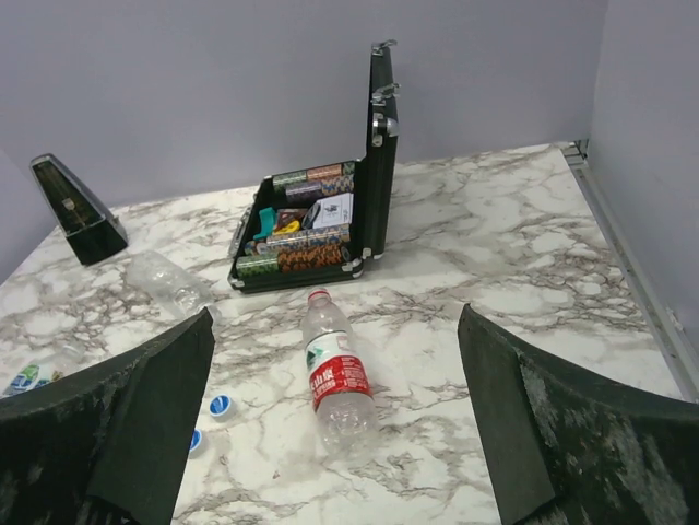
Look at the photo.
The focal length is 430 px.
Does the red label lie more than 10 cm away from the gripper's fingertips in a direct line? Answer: yes
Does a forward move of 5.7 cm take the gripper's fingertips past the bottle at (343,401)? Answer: no
